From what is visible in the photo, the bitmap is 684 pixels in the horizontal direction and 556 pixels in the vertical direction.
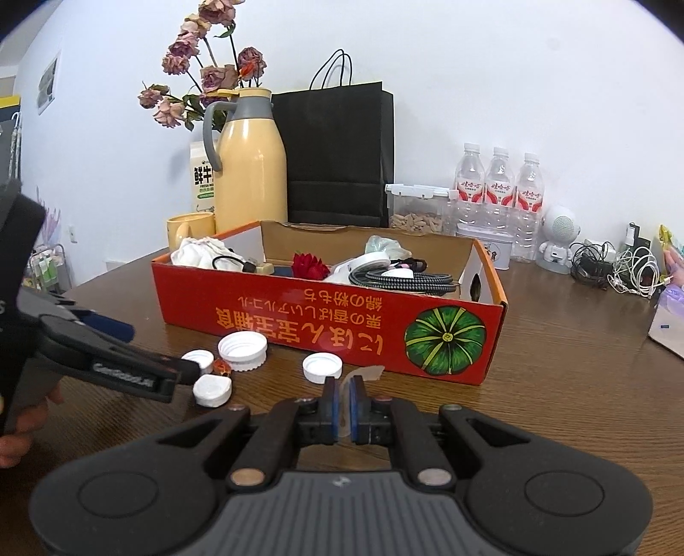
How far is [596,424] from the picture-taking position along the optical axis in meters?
0.178

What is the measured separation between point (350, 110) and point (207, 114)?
263 mm

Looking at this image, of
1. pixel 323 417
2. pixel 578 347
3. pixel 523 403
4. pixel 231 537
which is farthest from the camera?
pixel 578 347

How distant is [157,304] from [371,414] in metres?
0.367

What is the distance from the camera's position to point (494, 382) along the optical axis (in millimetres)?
236

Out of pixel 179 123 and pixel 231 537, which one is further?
pixel 179 123

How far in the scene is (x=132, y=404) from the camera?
0.651 ft

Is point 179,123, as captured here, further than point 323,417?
Yes

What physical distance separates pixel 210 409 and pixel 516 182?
0.650 meters

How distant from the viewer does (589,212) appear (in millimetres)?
519

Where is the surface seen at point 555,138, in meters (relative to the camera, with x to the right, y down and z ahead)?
(0.449, -0.359, 0.487)

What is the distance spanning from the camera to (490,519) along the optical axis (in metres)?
0.041

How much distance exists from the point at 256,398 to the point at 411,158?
0.599 m

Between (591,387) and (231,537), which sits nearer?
(231,537)

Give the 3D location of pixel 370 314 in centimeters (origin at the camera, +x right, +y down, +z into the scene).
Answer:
(2.0, 0.5, 23.2)

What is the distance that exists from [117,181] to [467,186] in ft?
4.010

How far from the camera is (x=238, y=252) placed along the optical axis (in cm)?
43.4

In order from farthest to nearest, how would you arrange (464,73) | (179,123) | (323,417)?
(179,123) > (464,73) > (323,417)

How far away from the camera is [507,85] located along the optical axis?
478mm

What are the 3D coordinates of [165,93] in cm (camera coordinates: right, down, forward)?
(-44.4, -53.7, 56.7)

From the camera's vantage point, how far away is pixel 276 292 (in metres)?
0.248

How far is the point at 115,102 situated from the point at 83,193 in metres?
0.499

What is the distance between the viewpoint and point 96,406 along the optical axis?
0.619 feet
